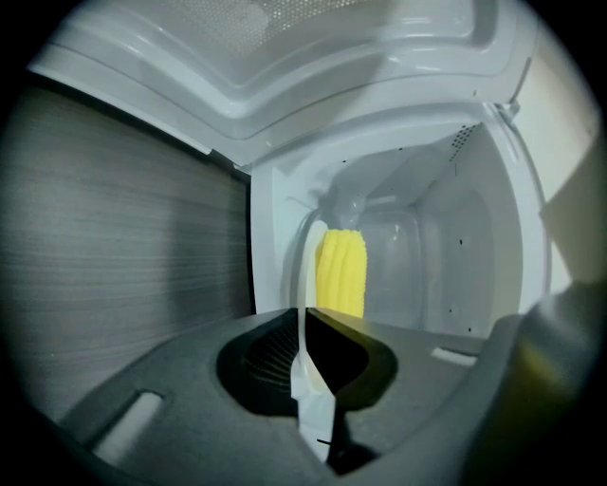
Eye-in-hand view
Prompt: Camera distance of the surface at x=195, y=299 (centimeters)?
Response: 9.0 centimeters

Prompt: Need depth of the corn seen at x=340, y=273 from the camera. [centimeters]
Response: 12.8 centimeters

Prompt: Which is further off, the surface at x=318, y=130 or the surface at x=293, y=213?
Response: the surface at x=293, y=213

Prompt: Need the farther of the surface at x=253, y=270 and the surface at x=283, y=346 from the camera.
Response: the surface at x=253, y=270

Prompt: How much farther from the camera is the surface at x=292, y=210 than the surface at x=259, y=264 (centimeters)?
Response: 2.2 centimeters

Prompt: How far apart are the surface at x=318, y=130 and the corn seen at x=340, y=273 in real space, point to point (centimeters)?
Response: 12.0 centimeters

